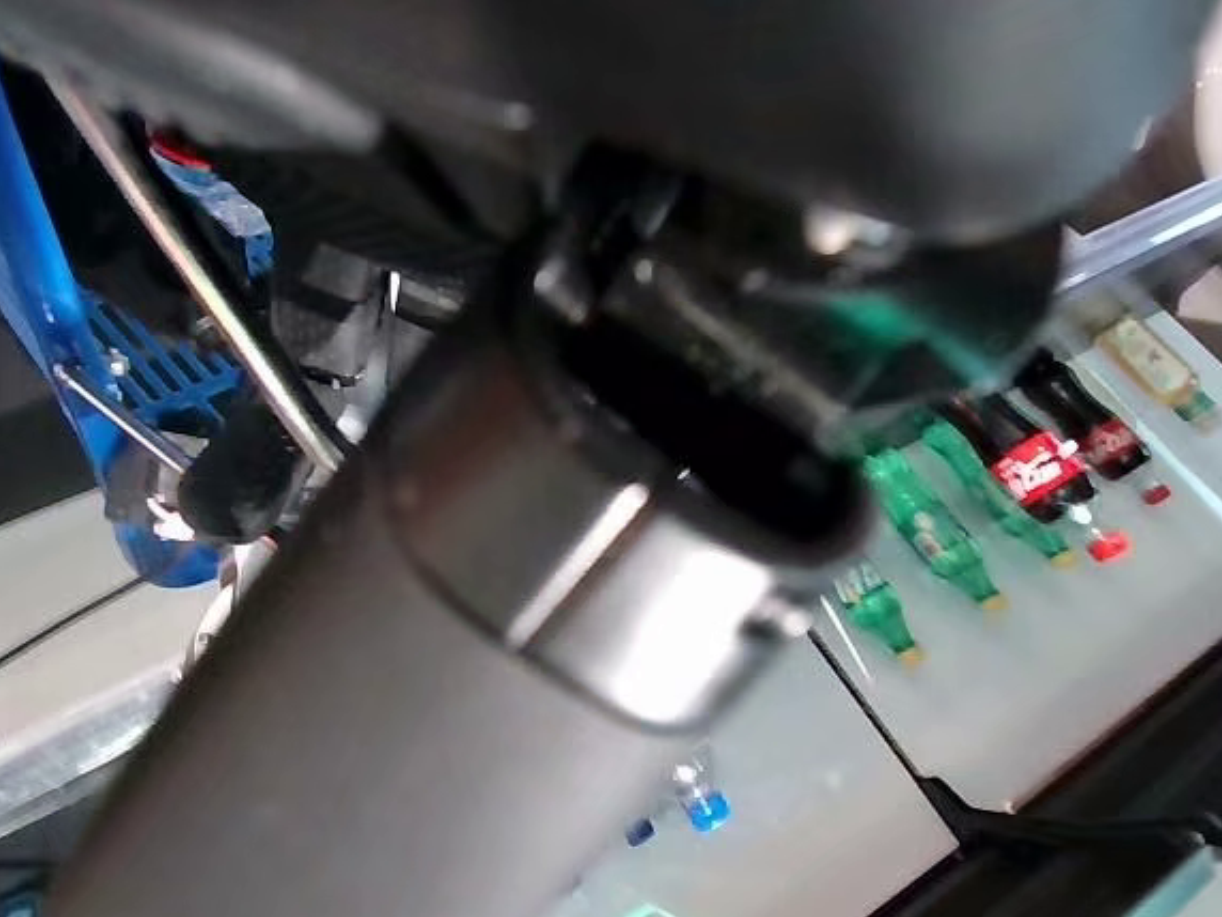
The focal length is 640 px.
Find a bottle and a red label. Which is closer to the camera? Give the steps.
Bottle: pixel (960, 558), depth ≈ 74.7 cm
Red label: pixel (1039, 464), depth ≈ 56.9 cm
Comparison: 56.9 < 74.7
Closer to the camera: red label
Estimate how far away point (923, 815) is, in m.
0.666
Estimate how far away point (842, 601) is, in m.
0.770
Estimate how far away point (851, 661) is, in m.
0.746
